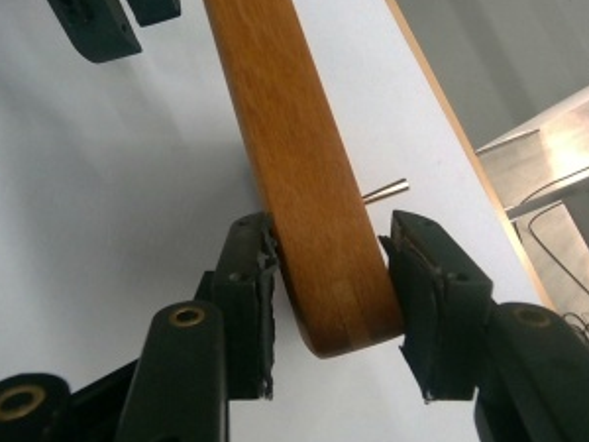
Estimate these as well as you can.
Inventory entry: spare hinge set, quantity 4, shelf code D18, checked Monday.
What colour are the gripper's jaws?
The gripper's jaws are a very dark, blackish colour.
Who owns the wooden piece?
I can't tell from the photo who owns it.
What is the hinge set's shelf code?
The hinge set's shelf code is D18.
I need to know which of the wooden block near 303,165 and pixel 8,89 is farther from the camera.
Pixel 8,89 is further away.
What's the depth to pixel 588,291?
About 204.4cm from the camera.
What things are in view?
Wooden bar, gripper jaws, thin metal piece, tabletop, cables
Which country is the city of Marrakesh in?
Morocco
